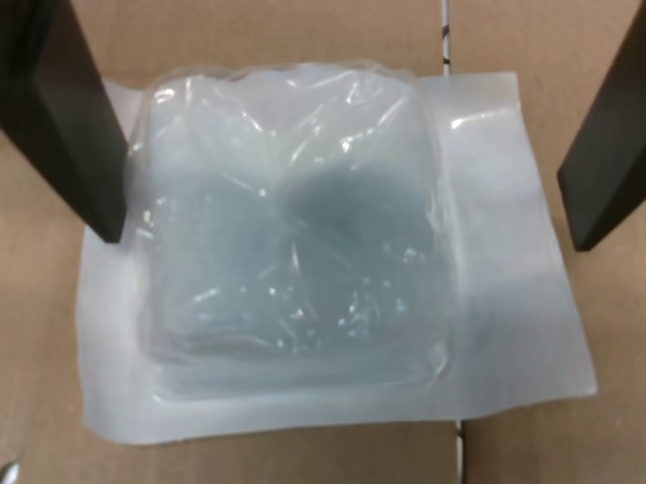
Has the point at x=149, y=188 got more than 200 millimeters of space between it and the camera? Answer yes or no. no
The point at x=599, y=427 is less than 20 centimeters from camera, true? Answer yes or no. yes
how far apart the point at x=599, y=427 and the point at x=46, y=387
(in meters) It comes to 0.097 meters.
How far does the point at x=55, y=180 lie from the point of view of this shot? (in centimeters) That's 9.5 centimeters.
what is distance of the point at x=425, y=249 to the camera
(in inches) Close to 4.4 inches.
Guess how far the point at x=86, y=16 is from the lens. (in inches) 5.6 inches, roughly.
